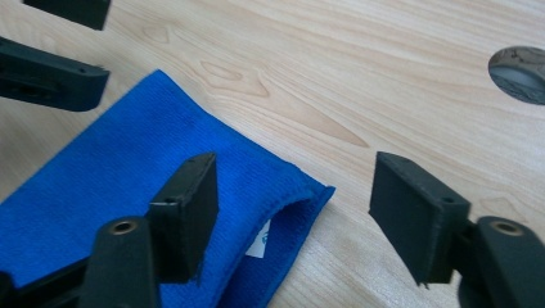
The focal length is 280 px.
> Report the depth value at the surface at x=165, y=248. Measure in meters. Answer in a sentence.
From the lens, the surface at x=165, y=248 is about 0.068 meters away.
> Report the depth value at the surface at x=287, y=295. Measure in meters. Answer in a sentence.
From the lens, the surface at x=287, y=295 is about 0.133 meters away.
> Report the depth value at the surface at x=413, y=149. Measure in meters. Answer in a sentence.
From the lens, the surface at x=413, y=149 is about 0.162 meters away.
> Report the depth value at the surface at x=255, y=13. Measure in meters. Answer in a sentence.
From the lens, the surface at x=255, y=13 is about 0.228 meters away.
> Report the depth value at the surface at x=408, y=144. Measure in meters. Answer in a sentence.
From the lens, the surface at x=408, y=144 is about 0.164 meters away.
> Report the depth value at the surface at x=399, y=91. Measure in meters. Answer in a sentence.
From the lens, the surface at x=399, y=91 is about 0.181 meters away.
